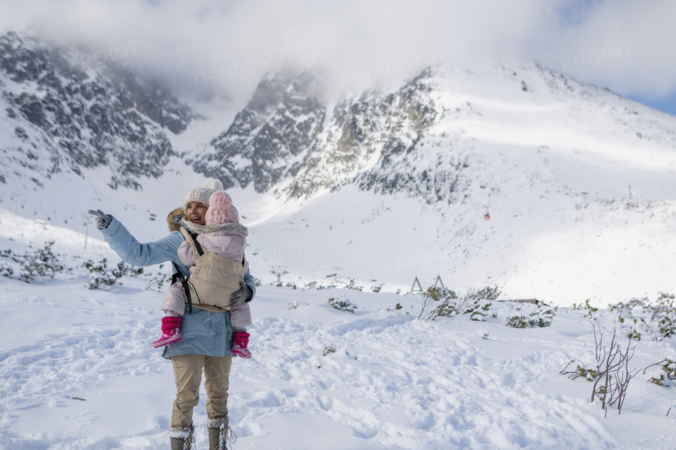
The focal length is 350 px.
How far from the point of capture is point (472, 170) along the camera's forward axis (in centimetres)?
2688

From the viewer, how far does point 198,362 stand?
2.35m

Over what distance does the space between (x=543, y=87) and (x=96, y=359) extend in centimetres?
4718

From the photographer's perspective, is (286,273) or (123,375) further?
(286,273)

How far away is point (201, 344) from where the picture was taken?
233cm

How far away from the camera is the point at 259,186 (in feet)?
221

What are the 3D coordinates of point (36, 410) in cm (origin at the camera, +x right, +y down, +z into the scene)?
(-236, 146, 283)

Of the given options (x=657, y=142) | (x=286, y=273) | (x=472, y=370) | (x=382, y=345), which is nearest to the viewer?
(x=472, y=370)

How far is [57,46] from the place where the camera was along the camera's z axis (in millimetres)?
59467

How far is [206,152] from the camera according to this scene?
76.4 meters

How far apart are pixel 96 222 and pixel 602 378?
17.3 ft

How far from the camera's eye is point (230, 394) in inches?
130

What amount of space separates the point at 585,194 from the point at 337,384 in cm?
2192

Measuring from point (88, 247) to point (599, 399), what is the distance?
1724cm

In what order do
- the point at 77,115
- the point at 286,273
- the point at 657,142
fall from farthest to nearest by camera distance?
the point at 77,115 > the point at 657,142 > the point at 286,273

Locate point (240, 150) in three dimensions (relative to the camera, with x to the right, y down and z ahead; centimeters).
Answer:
(-2082, -1599, 7637)

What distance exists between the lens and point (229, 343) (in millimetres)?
2467

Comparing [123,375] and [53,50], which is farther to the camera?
[53,50]

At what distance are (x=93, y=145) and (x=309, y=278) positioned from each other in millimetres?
48497

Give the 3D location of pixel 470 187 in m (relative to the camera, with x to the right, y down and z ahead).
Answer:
(9.89, -2.73, 25.70)

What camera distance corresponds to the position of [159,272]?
1118 centimetres

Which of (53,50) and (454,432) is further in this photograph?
(53,50)

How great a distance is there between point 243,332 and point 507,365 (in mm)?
3744
